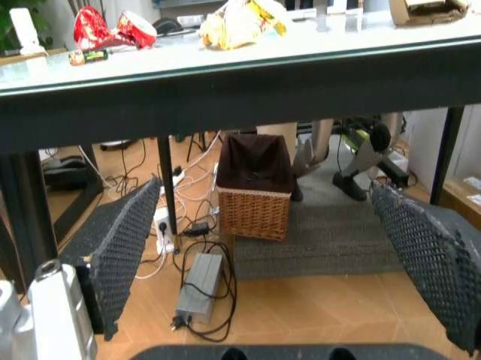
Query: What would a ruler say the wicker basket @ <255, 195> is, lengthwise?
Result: 292 mm
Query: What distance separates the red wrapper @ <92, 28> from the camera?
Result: 379 mm
